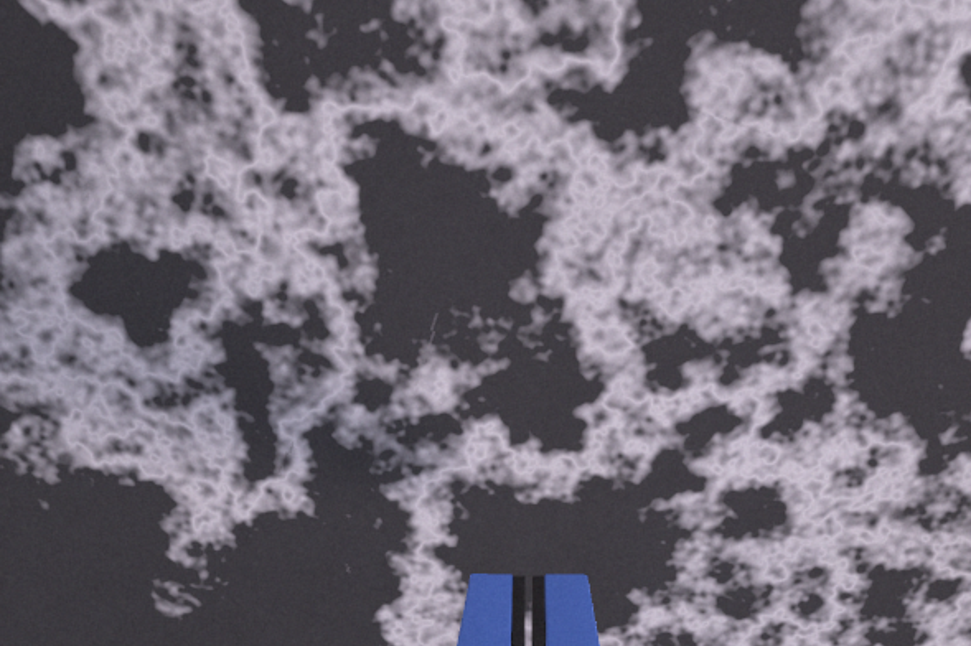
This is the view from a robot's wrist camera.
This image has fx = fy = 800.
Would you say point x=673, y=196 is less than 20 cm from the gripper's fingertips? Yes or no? yes
